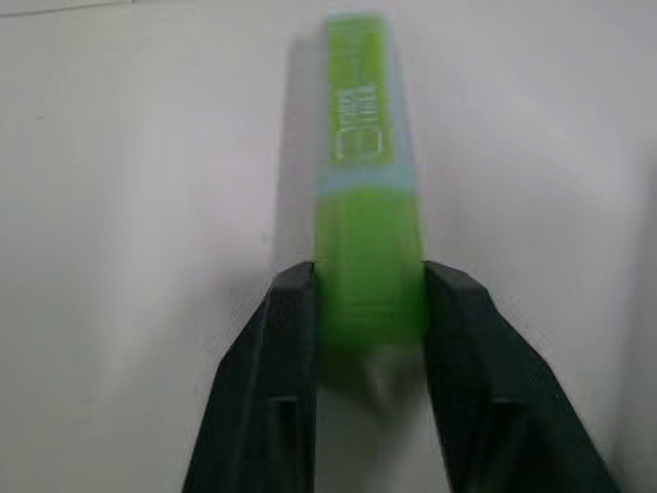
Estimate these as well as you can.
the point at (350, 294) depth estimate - 8.3cm
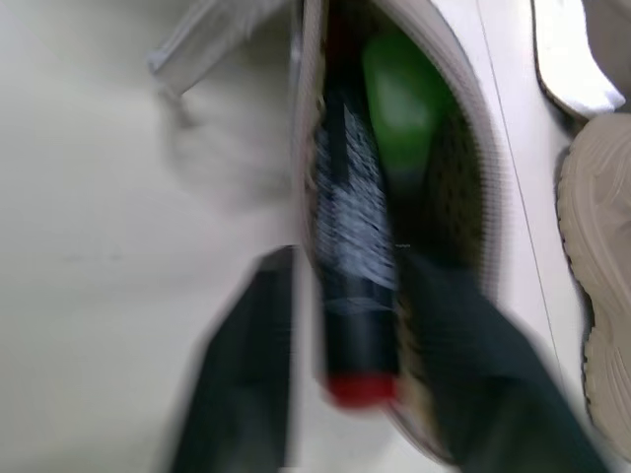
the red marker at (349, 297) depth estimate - 9.4cm
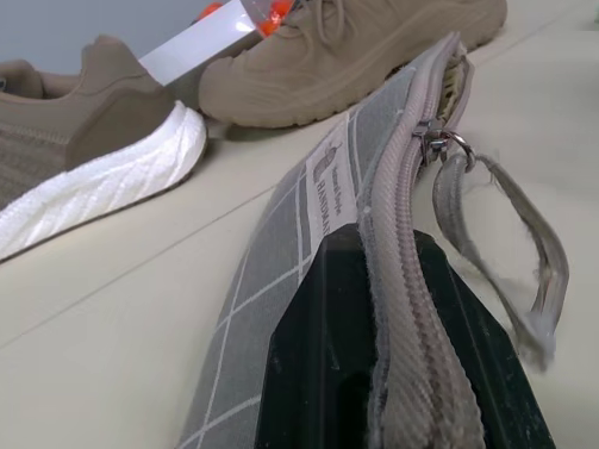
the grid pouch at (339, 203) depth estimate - 12.2cm
